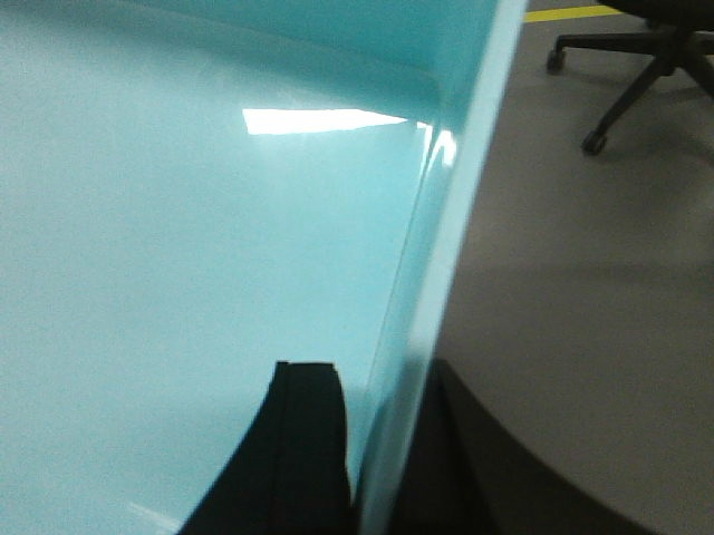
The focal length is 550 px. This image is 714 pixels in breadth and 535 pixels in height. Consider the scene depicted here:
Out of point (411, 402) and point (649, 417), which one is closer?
point (411, 402)

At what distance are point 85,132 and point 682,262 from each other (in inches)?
56.79

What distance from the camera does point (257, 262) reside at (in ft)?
0.629

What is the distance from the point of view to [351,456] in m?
0.145

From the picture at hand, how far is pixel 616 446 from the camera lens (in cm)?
115.6

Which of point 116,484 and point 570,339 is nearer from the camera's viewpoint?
point 116,484

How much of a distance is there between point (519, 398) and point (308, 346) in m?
1.132

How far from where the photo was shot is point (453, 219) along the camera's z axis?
0.355ft

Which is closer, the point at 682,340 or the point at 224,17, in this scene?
the point at 224,17

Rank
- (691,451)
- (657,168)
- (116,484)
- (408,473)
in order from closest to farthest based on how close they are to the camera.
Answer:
(408,473)
(116,484)
(691,451)
(657,168)

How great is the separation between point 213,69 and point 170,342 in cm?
9.7

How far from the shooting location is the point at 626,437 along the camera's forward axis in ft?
3.816

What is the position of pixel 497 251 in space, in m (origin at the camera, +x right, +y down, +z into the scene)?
(0.356, 0.005, 1.400)

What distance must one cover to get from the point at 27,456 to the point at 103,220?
0.082m

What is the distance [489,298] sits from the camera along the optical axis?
1352 mm

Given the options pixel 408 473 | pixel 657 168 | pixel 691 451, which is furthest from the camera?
pixel 657 168

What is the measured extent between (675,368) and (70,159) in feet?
4.364

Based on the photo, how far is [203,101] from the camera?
195mm

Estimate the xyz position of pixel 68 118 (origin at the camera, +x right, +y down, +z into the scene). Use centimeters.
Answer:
(-10.2, -4.7, 19.8)

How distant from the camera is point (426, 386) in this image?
9.9 centimetres

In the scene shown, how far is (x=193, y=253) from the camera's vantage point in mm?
192

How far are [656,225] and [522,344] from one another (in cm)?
48.9

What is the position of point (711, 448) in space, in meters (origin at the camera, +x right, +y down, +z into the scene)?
(0.730, 0.411, 1.142)
